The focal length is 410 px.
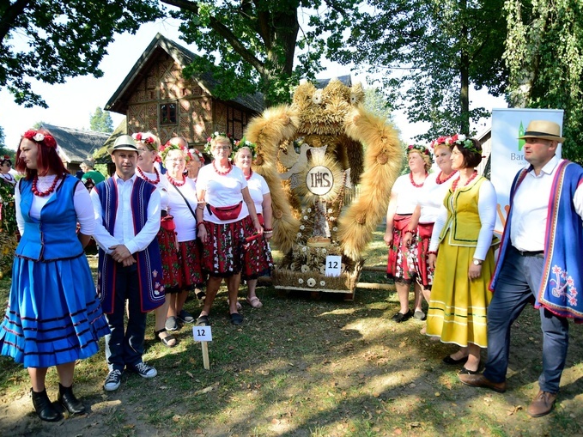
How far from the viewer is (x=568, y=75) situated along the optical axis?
821 cm

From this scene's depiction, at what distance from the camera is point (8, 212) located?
667cm

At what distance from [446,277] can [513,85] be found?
7.61m

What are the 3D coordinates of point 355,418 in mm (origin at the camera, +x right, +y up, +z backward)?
(415, -1287, -2627)

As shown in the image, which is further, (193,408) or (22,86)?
(22,86)

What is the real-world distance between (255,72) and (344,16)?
2987 mm

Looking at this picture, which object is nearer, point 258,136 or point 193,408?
point 193,408

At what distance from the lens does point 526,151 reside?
2.57 metres

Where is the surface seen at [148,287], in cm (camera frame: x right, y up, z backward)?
(-105, -51, -307)

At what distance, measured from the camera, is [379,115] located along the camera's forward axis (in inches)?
190

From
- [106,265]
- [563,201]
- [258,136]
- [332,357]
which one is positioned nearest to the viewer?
[563,201]

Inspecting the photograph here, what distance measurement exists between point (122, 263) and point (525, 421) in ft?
9.42

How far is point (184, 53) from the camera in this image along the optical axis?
16729 mm

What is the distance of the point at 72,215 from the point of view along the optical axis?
261 centimetres

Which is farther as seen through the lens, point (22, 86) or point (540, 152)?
point (22, 86)

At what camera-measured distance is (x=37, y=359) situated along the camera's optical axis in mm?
2477

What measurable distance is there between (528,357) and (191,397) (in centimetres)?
276

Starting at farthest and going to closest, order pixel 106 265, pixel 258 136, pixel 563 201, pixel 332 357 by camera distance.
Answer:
pixel 258 136
pixel 332 357
pixel 106 265
pixel 563 201

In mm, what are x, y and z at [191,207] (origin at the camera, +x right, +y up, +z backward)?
(-984, 110, -4069)

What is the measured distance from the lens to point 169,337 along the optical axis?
380cm

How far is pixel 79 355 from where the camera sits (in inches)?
101

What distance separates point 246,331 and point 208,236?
3.37ft

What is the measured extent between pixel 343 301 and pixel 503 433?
2723 millimetres
